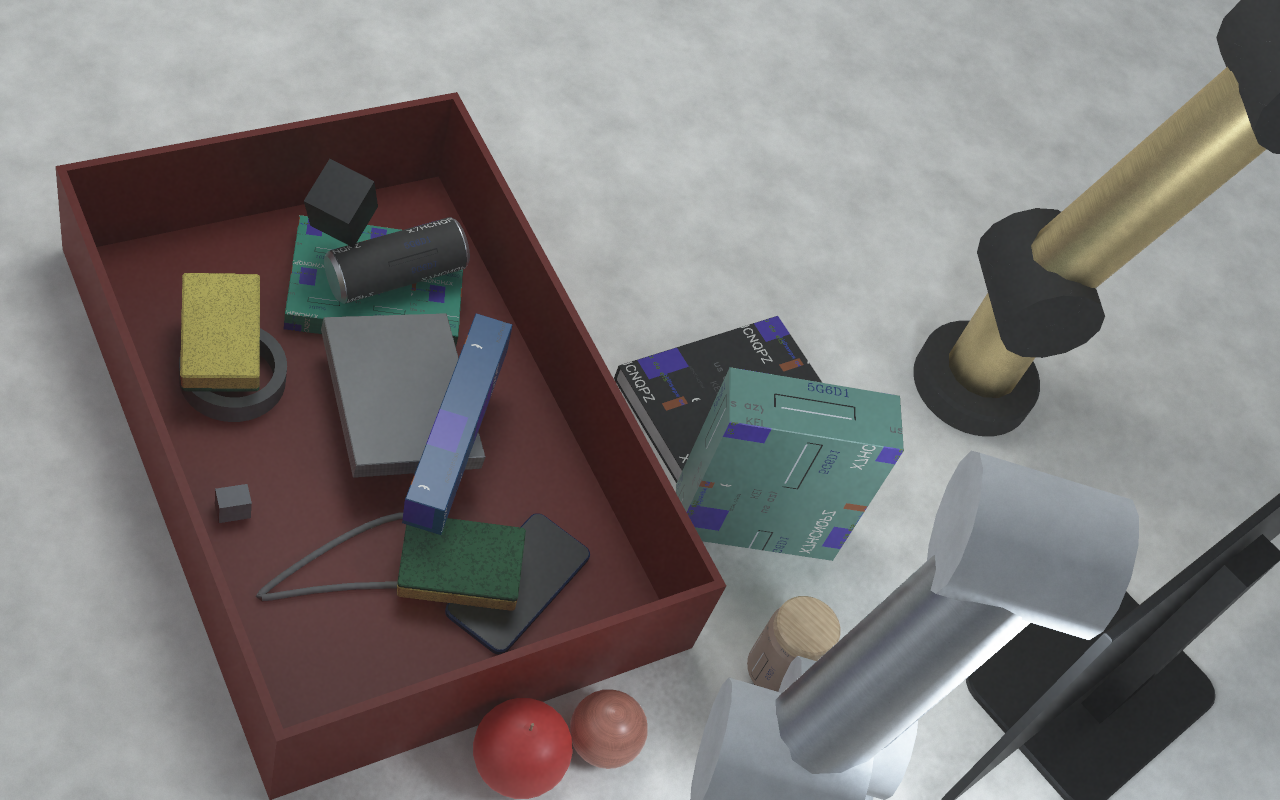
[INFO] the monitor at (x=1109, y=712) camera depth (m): 1.54
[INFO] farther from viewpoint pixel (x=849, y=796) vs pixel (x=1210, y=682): pixel (x=1210, y=682)
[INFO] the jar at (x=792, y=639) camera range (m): 1.44
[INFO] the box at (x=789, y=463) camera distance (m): 1.47
